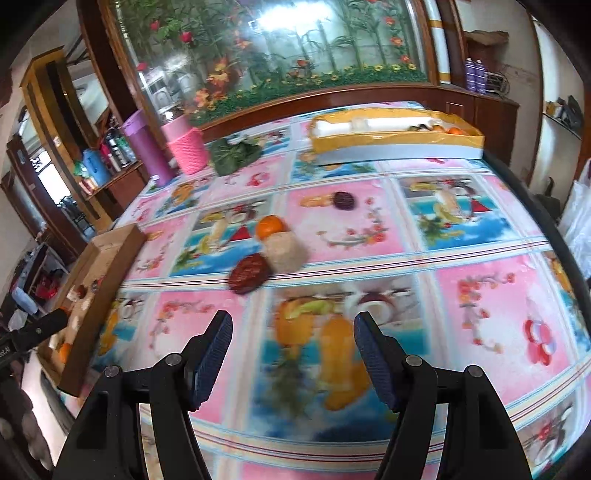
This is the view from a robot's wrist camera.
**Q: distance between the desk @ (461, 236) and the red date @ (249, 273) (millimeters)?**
208

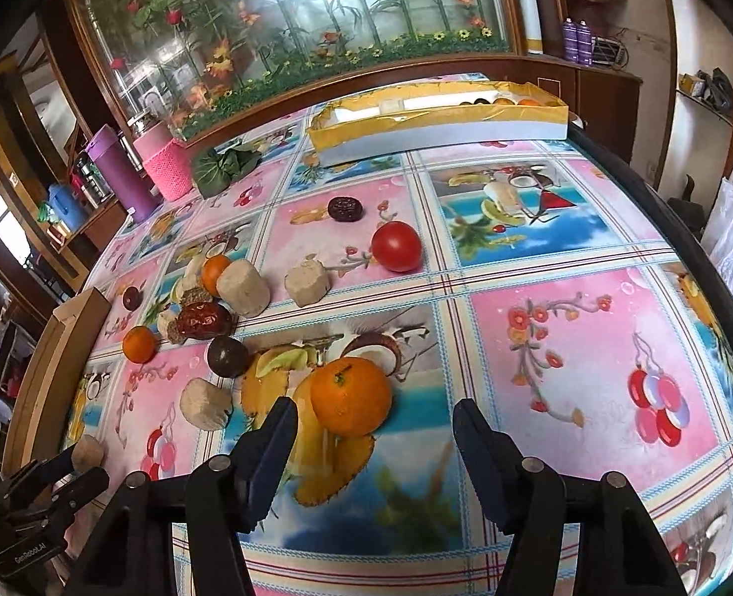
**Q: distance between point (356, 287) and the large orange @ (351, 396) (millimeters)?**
88

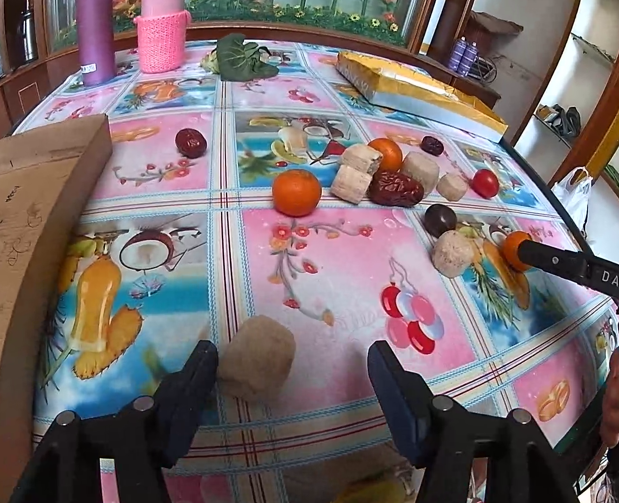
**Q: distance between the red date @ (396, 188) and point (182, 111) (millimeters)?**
229

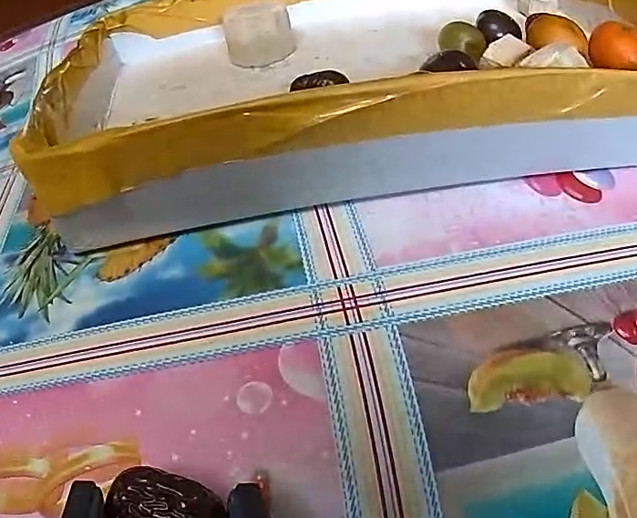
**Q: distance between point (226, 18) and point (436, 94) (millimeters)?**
164

